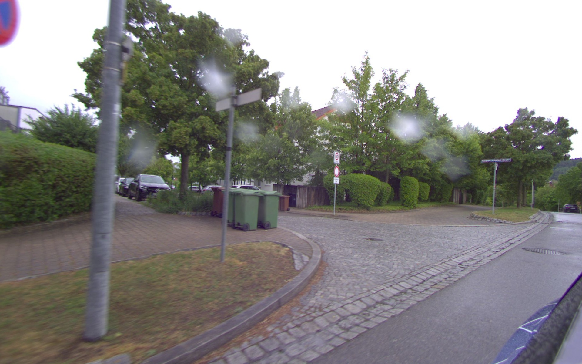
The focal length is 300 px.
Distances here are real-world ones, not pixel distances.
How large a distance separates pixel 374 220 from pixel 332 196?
21.4 ft

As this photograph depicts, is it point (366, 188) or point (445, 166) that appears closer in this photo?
point (366, 188)

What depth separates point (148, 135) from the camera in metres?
9.45

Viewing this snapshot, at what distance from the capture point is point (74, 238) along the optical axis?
20.6 feet

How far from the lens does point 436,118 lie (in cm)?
2429

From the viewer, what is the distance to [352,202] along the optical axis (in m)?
21.4

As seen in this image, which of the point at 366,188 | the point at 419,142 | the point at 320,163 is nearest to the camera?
the point at 366,188

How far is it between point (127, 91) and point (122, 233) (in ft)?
17.2

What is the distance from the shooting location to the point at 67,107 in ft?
82.4

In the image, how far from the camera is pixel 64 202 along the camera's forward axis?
7967mm

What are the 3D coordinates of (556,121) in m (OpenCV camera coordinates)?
(17.91, -3.66, 19.99)

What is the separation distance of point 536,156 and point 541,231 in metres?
11.2

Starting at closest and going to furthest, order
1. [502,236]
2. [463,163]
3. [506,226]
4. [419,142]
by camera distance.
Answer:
[502,236]
[506,226]
[419,142]
[463,163]

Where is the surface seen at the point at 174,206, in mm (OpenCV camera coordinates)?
(-4286, 1026, 11469)

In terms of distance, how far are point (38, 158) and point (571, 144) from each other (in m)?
26.8

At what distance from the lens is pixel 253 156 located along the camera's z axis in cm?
2304

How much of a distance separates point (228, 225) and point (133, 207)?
19.5 ft

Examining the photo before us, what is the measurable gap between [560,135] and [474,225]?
1349 centimetres

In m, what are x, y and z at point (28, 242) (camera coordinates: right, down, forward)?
(-5.03, 1.20, 5.85)

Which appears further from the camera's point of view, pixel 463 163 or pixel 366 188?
pixel 463 163

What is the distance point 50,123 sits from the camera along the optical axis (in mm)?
23741

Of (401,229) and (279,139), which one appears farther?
(279,139)

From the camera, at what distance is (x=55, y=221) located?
774cm
